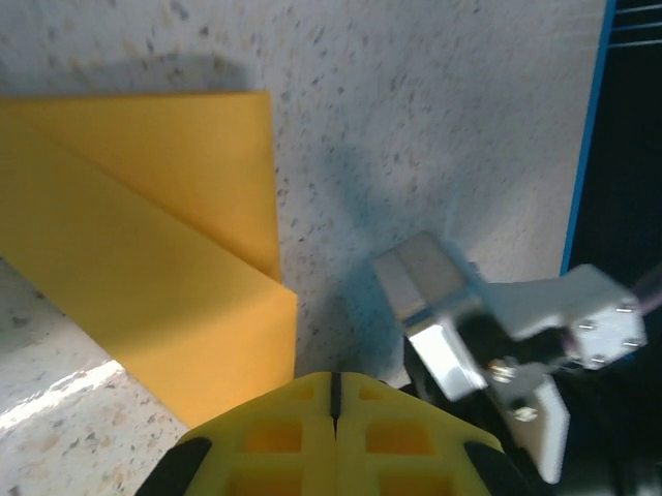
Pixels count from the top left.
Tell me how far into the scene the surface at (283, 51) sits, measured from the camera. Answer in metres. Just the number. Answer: 0.128
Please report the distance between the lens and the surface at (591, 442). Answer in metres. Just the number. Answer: 0.147
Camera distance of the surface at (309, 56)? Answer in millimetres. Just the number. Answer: 136
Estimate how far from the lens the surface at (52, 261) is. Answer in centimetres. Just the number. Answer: 9.0
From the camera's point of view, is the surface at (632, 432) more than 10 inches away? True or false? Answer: false
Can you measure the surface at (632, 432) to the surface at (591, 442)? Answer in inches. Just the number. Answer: 0.7
